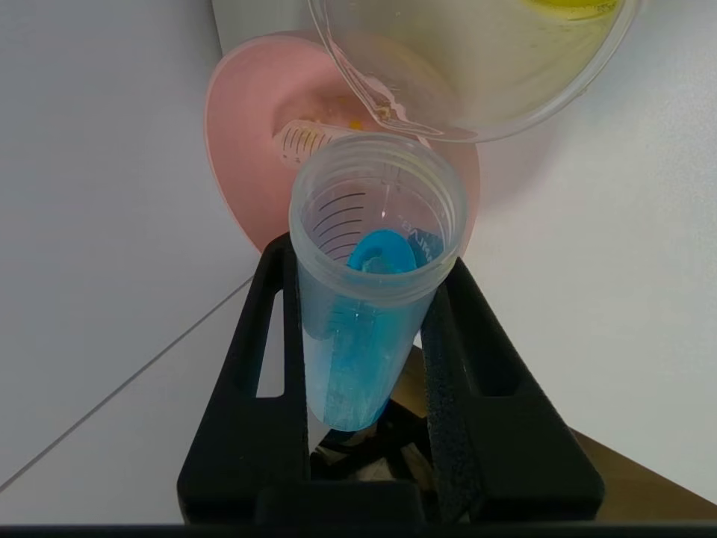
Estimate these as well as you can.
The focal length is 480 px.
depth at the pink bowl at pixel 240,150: 27.1 cm
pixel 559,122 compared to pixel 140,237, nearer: pixel 559,122
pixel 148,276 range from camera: 33.4 cm
